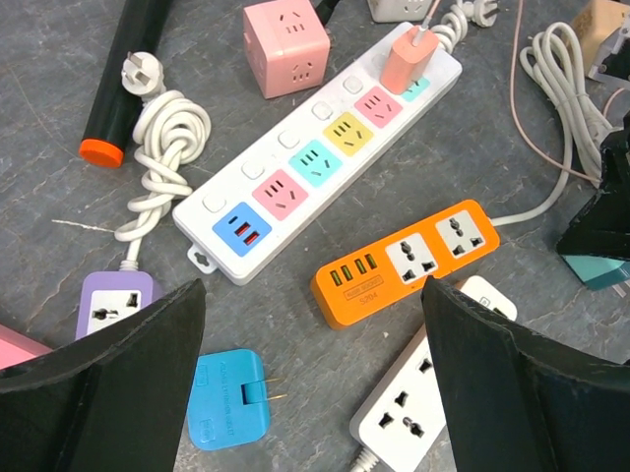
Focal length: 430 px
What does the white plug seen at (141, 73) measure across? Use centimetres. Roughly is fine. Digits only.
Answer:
3
